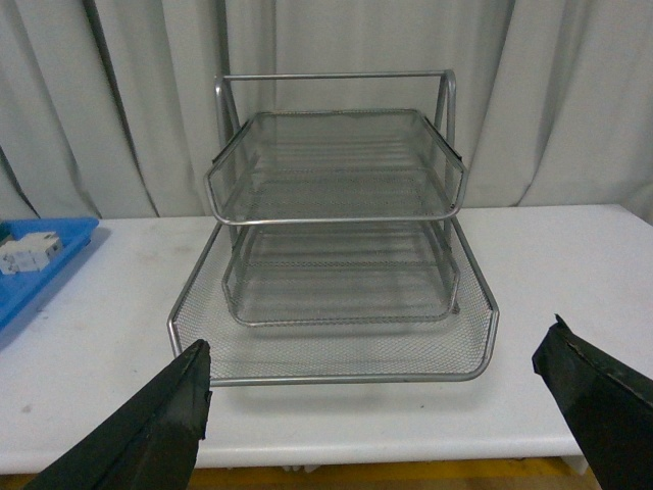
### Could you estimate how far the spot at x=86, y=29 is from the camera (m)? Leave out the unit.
0.572

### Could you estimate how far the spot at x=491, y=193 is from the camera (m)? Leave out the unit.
0.729

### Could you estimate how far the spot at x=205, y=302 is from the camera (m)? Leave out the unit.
0.385

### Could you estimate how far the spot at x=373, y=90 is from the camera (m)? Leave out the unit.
0.625

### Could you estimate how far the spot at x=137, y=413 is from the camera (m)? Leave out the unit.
0.073

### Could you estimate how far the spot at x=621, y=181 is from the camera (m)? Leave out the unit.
0.713

